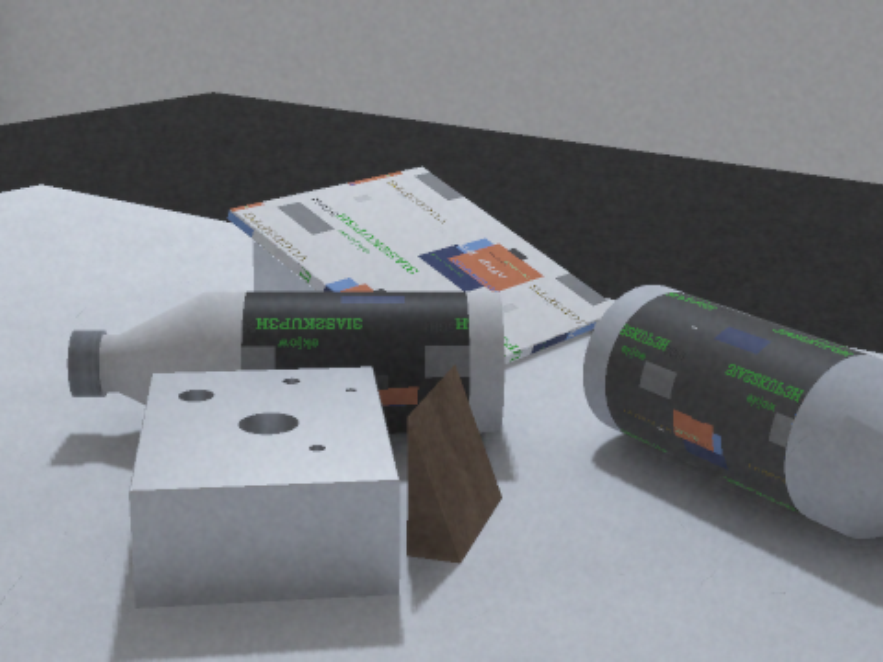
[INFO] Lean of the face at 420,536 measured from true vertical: 0°
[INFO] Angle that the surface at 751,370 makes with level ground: 44°
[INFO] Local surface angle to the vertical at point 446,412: 21°
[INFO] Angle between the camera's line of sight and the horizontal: 18°
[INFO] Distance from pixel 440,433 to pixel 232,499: 9.2 cm
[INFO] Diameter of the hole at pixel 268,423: 2.3 cm
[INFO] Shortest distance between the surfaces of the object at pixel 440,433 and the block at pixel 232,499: 0.6 cm
